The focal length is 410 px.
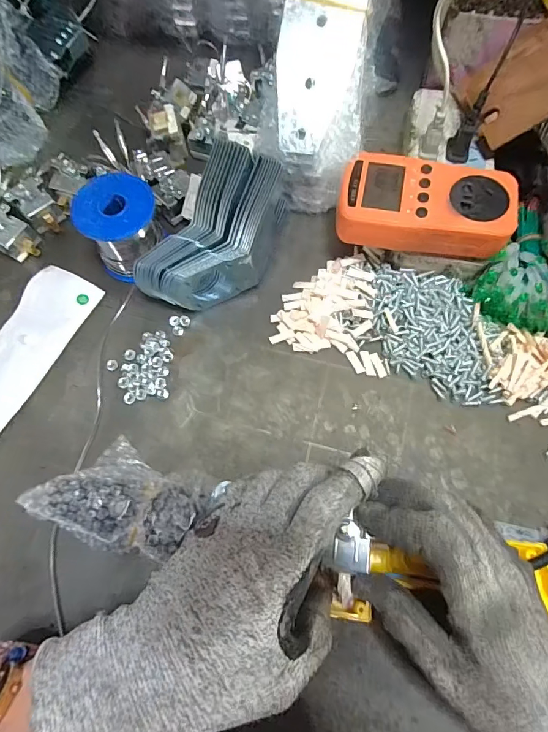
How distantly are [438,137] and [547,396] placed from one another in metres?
0.230

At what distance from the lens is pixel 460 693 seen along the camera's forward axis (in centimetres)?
19.7

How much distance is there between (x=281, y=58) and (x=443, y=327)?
0.241 meters

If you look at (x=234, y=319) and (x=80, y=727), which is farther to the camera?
(x=234, y=319)

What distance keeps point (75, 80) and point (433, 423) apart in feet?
1.660

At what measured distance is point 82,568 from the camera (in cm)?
28.3

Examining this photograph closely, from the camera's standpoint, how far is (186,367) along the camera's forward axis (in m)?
0.330

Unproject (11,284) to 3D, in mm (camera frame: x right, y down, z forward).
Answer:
(-231, -71, 357)

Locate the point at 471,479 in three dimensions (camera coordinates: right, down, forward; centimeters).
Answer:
(14.4, 8.3, 29.7)

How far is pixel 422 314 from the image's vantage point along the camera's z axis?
335 millimetres

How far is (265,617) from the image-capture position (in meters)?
0.186

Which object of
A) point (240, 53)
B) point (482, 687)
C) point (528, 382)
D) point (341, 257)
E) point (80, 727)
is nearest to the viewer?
point (80, 727)

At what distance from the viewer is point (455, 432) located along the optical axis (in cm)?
30.9

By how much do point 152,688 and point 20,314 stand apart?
29.4 centimetres

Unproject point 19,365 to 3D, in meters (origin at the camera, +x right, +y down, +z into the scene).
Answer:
(-0.205, 0.000, 0.326)

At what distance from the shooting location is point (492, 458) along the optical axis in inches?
11.90

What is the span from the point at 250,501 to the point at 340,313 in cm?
17.4

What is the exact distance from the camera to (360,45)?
293 mm

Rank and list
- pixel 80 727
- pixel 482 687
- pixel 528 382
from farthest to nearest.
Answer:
pixel 528 382
pixel 482 687
pixel 80 727

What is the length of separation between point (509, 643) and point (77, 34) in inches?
23.91

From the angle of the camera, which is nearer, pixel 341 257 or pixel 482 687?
pixel 482 687

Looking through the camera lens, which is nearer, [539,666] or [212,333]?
[539,666]

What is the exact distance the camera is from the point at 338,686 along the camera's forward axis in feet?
0.841
